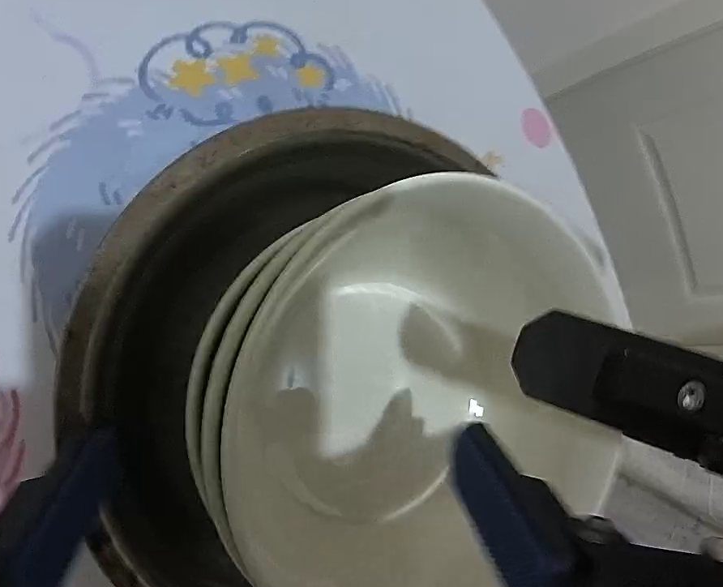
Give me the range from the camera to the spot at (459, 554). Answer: 133 millimeters.
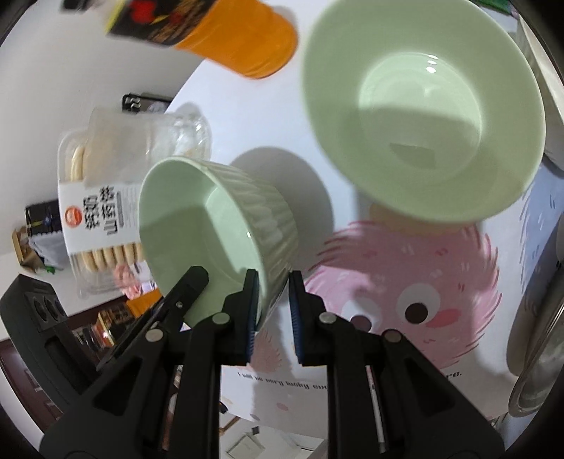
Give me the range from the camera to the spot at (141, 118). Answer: 147 millimeters.
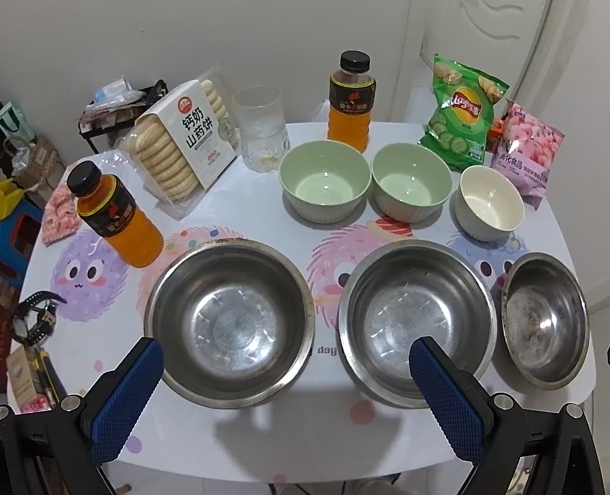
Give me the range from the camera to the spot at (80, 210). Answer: 255 millimeters.
